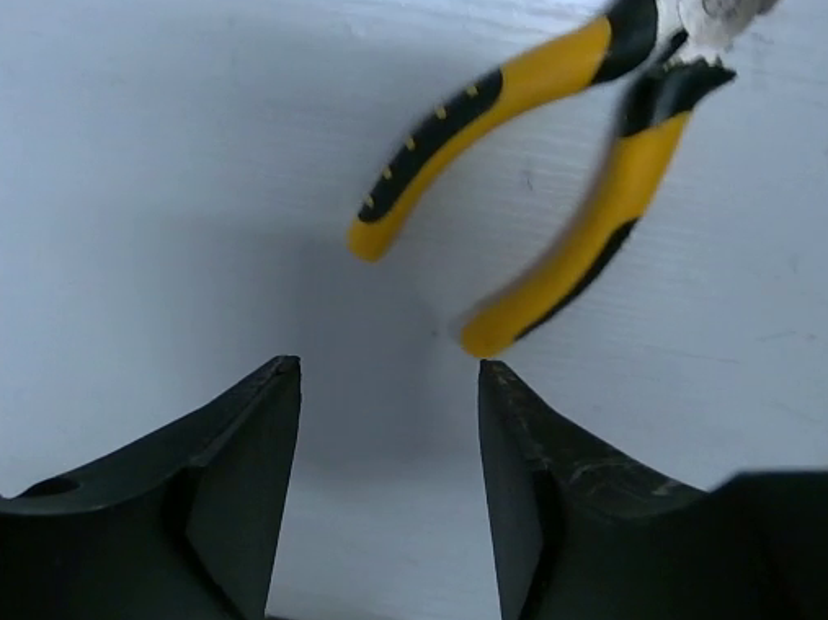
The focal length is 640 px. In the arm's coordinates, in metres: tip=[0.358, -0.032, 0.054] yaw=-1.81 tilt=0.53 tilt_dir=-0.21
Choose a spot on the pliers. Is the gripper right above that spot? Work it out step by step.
Pliers: pixel (673, 30)
Where the gripper would land: (394, 306)
Gap right in the image ≈ 0.066 m
Gap up in the image ≈ 0.076 m
Image right, in the arm's axes = (cos(yaw), sin(yaw)) = (cos(-1.81), sin(-1.81)) = (-0.237, -0.972)
Image up, in the arm's axes = (-sin(yaw), cos(yaw)) = (0.972, -0.237)
Move = gap right × image right + gap up × image up = 0.066 × (-0.237, -0.972) + 0.076 × (0.972, -0.237) = (0.058, -0.082) m
Goal = tip + move = (0.358, -0.032) + (0.058, -0.082) = (0.416, -0.114) m
Distance to move = √(0.058² + (-0.082)²) = 0.100 m
Lined up (within 0.02 m)? 0.100 ≥ 0.02, so no
